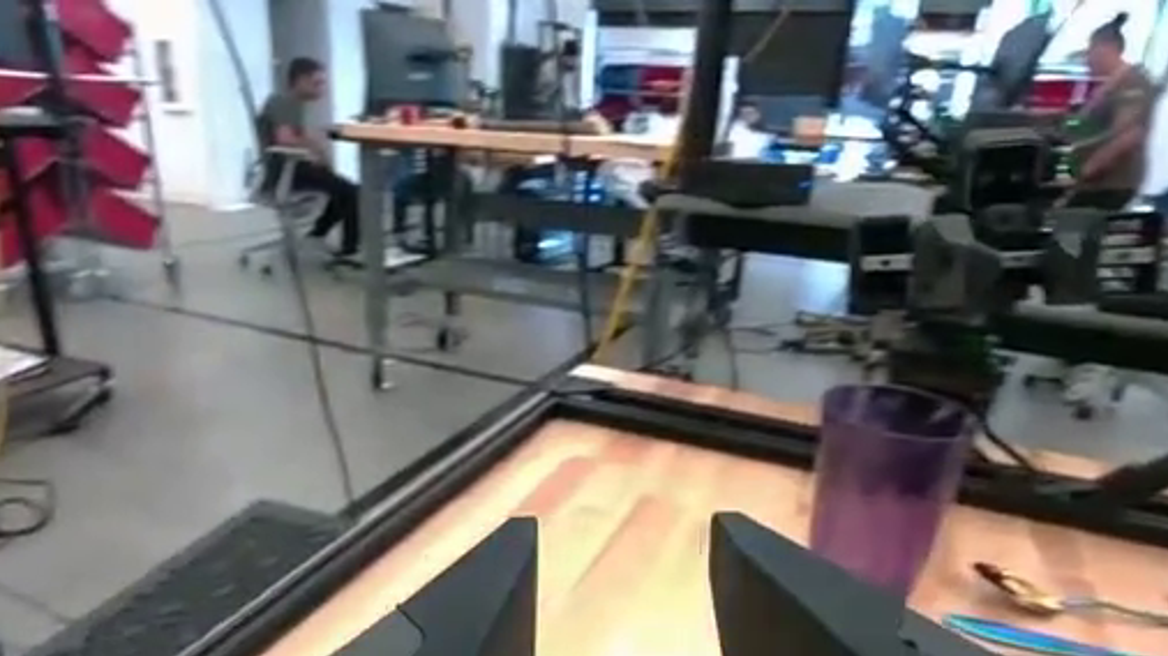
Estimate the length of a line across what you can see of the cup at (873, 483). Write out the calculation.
Physical size ≈ 7.7 cm
Endpoints: (815, 466), (947, 505)
Size in the image = √((947 − 815)² + (505 − 466)²) = 138 px
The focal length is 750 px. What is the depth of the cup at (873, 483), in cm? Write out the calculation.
Distance from the camera = focal length × physical size ÷ size in the image = 750 × 7.7 ÷ 138 = 41.8 cm
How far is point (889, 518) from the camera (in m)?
0.430
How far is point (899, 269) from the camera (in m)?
0.519
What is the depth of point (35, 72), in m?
2.417
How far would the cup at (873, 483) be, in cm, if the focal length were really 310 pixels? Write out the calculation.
Distance from the camera = focal length × physical size ÷ size in the image = 310 × 7.7 ÷ 138 = 17.3 cm
